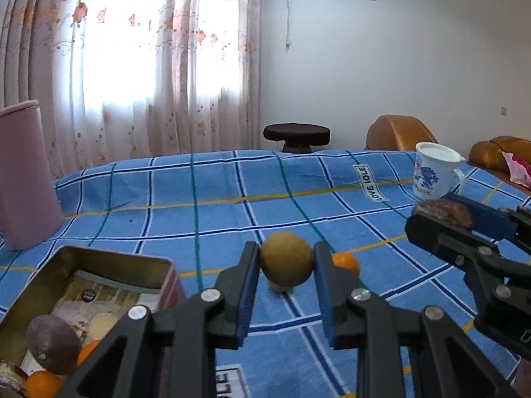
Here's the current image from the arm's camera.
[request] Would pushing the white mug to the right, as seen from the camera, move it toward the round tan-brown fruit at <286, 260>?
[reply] no
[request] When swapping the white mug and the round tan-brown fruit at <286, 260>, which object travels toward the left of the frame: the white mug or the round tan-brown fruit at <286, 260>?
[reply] the white mug
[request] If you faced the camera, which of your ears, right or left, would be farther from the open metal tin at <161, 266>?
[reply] left
